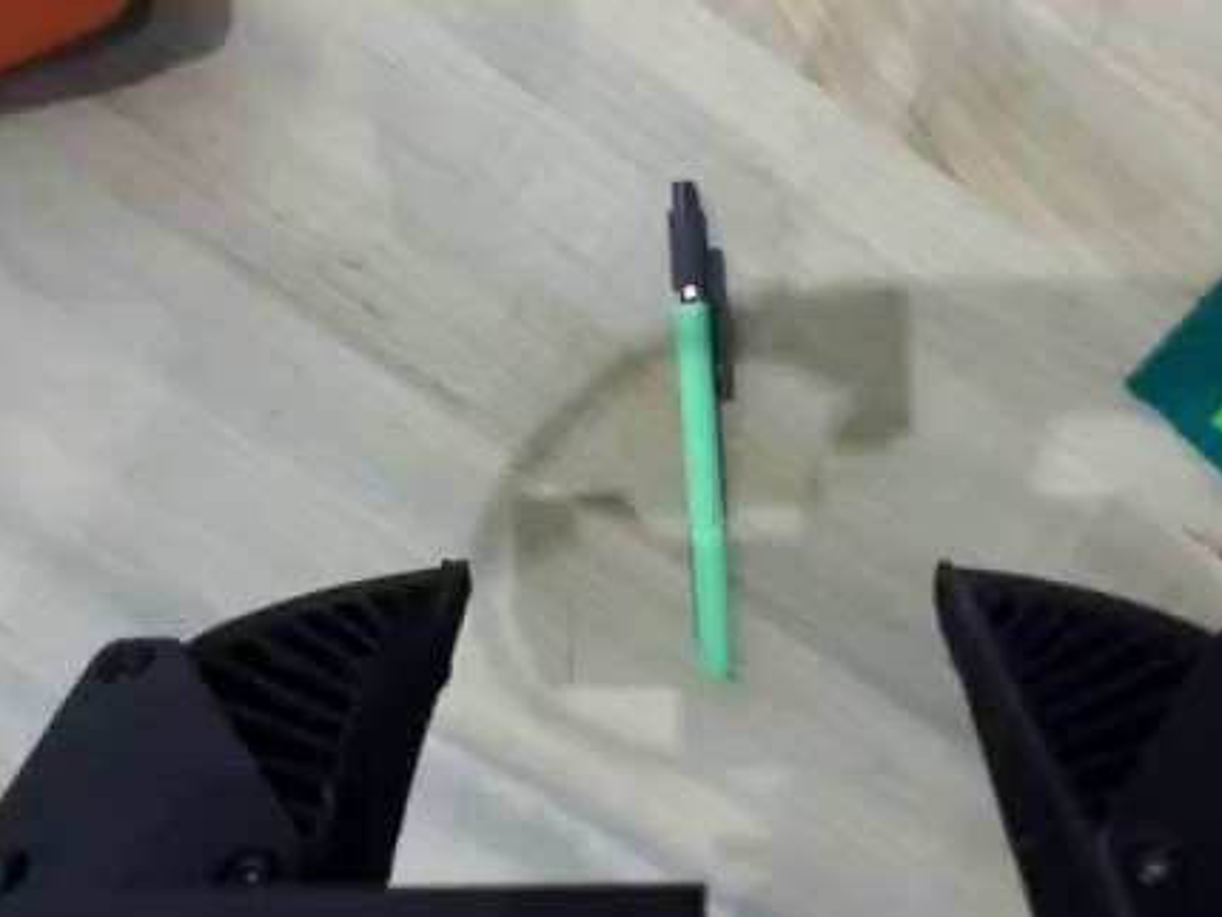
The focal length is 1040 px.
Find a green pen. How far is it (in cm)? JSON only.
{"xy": [702, 368], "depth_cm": 29.8}
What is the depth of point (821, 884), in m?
0.335
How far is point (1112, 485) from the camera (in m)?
0.309
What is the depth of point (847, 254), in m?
0.300
